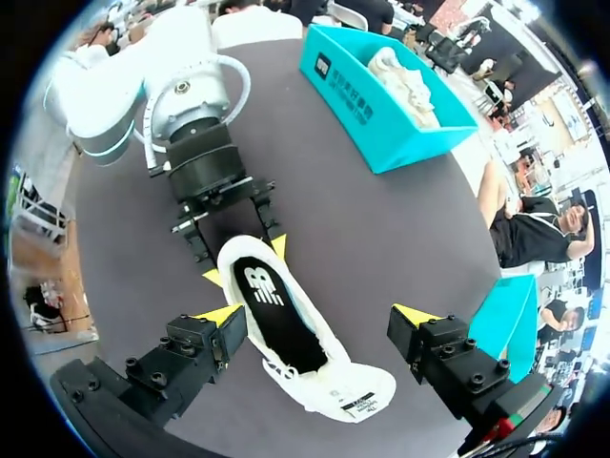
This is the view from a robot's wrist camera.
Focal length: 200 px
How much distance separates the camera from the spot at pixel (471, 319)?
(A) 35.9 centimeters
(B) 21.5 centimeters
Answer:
A
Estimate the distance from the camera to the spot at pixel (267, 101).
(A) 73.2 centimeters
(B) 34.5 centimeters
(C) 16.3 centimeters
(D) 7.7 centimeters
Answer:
B
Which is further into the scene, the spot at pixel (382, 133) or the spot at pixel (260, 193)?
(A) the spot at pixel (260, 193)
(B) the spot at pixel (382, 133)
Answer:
B
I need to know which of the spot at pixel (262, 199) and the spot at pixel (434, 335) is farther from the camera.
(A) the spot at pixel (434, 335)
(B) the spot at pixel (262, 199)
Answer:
B
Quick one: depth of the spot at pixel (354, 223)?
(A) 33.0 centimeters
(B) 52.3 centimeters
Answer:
A
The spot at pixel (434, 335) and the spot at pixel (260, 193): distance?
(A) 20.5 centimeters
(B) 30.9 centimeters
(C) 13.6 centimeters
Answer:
A
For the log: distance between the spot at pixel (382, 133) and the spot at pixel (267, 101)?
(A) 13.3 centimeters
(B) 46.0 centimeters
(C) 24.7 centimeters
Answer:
C
